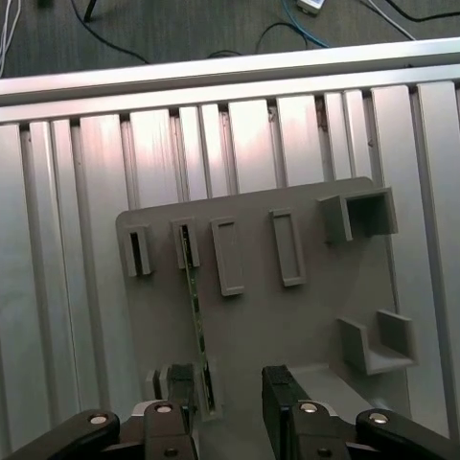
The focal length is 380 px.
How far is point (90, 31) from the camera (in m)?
1.15
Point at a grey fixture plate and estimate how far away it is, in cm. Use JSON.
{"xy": [260, 321], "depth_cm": 29.5}
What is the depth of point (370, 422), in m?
0.10
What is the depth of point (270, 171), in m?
0.31
